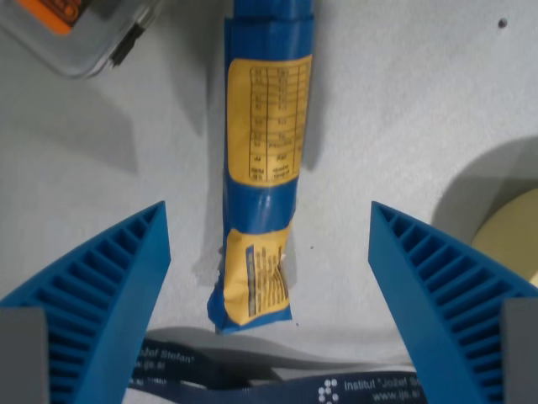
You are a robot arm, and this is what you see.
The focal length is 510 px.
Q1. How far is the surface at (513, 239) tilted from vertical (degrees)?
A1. 3

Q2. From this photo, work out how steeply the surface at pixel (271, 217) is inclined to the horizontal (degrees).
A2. 13

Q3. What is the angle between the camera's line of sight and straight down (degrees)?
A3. 22

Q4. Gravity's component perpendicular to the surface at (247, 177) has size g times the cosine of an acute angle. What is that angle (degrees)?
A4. 24

